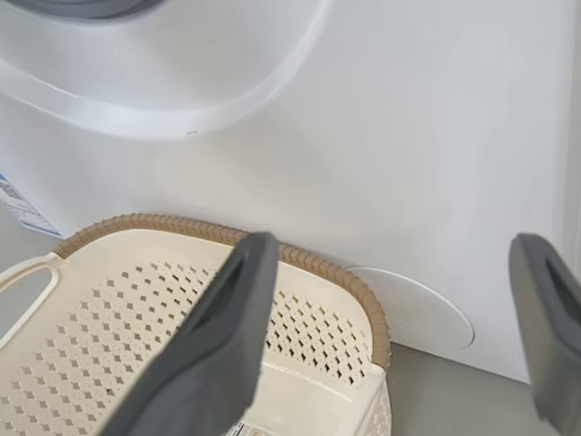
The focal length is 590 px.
How far away does the spot at x=476, y=249 sit from the point where this was shot?
1) 30.1 centimeters 2) 60.1 centimeters
1
Estimate depth: the washing machine @ x=385, y=25.
1) 10.0 centimeters 2) 21.7 centimeters 3) 4.6 centimeters
2
Is the spot at x=197, y=380 located more distant from the camera compared to the spot at x=70, y=307?
1) Yes 2) No
2
Work out how far the spot at x=210, y=41 is from the camera's viewpoint.
1) 130.6 centimeters 2) 49.9 centimeters 3) 30.9 centimeters 4) 80.7 centimeters
3
What's the 3D distance the spot at x=210, y=41 to the washing machine @ x=385, y=25?
1) 37.0 centimeters 2) 64.3 centimeters 3) 21.2 centimeters 4) 12.2 centimeters
4
